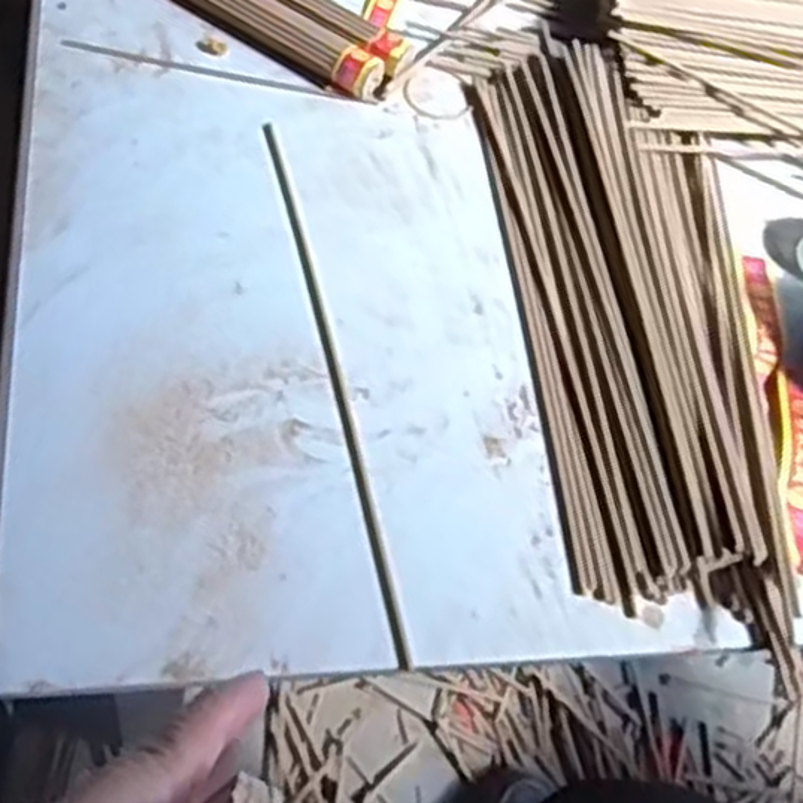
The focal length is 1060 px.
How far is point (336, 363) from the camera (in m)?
0.533
